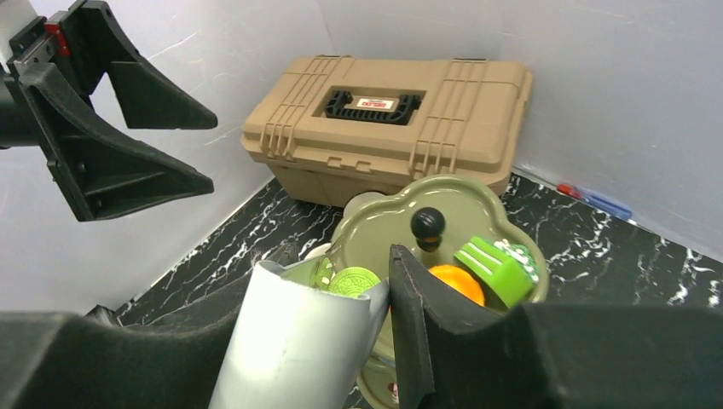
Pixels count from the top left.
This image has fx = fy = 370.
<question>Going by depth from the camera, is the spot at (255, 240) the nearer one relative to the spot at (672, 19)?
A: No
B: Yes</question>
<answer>A: No</answer>
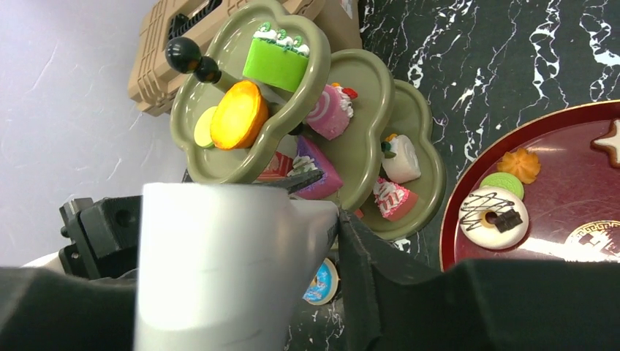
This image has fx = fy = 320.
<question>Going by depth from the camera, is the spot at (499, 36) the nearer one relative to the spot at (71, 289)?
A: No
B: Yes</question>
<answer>A: No</answer>
